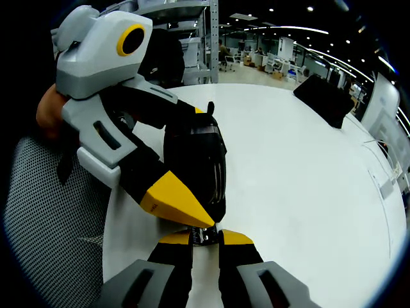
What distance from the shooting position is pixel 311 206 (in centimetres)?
13.5

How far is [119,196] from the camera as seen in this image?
0.15 meters

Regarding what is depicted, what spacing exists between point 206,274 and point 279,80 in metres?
4.14

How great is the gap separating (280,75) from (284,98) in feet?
12.43

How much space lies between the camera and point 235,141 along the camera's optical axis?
0.21 meters

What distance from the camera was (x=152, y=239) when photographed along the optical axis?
0.406 ft

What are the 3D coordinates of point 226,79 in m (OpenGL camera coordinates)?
(0.443, 1.801, -2.542)

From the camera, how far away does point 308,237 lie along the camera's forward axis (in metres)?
0.11

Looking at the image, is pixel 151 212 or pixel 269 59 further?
pixel 269 59

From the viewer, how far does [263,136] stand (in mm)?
218

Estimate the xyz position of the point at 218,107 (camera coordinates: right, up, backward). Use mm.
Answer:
(27, 124, -288)

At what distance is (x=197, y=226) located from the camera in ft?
0.28

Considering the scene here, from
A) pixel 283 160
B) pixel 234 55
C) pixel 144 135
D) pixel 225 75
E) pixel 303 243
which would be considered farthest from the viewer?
pixel 234 55

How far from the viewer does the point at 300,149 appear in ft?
0.66

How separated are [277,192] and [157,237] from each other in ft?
0.50

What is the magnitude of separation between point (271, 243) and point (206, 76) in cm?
102.4
